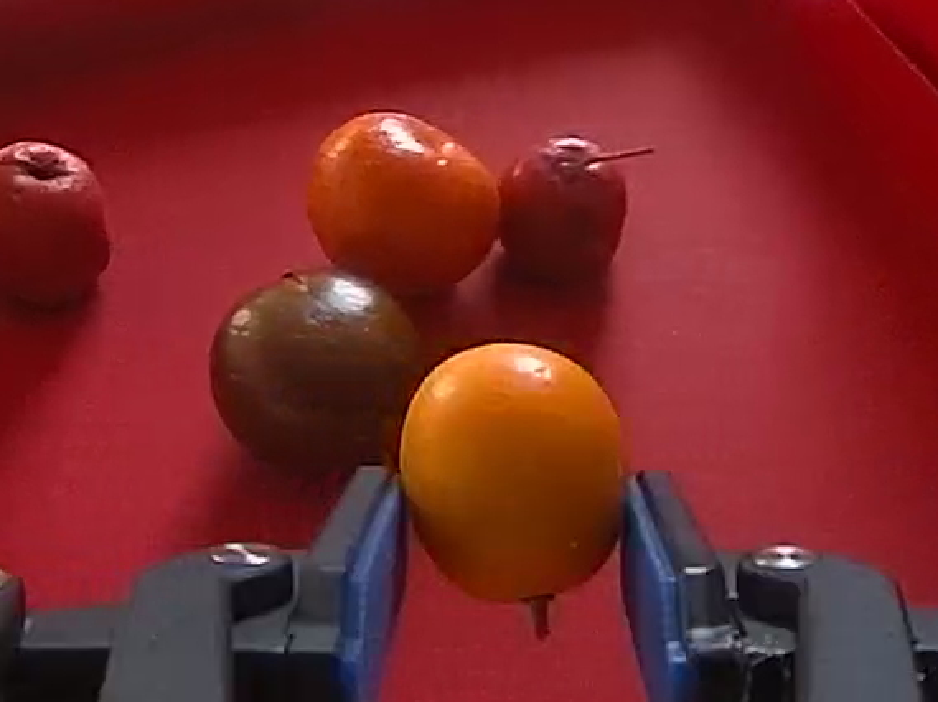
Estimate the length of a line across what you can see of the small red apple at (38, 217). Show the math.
Real size: about 3.6 cm
Endpoints: (38, 142), (38, 307)
Size in pixels = 307 - 142 = 165 px
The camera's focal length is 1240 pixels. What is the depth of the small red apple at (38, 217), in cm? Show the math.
Distance = focal length * real size / size in pixels = 1240 * 3.6 / 165 = 27.1 cm
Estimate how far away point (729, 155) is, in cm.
30.3
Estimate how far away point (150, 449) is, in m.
0.239
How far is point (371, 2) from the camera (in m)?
0.345
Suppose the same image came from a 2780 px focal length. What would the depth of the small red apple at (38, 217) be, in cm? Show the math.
Distance = focal length * real size / size in pixels = 2780 * 3.6 / 165 = 60.7 cm
